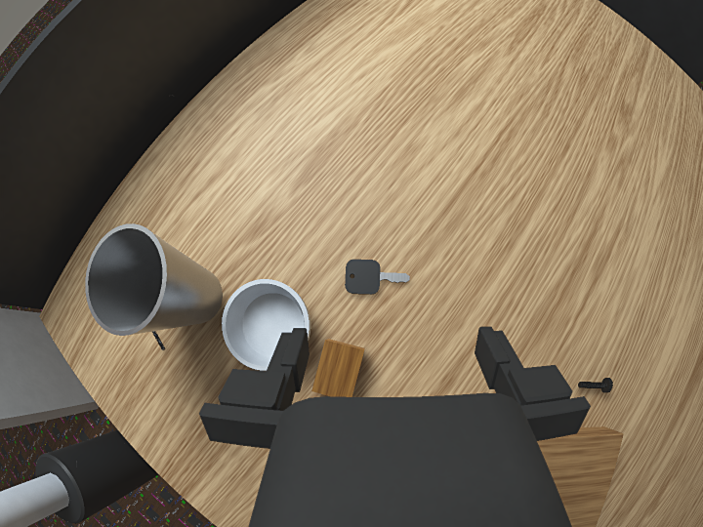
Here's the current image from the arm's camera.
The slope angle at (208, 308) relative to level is 84°.
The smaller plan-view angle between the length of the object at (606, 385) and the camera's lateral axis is 9°.
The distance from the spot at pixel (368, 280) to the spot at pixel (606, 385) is 24.1 cm.
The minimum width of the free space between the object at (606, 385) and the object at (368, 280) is 18.1 cm.
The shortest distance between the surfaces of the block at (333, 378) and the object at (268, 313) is 1.3 cm.
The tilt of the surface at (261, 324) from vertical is 90°.
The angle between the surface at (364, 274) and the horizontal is 0°.
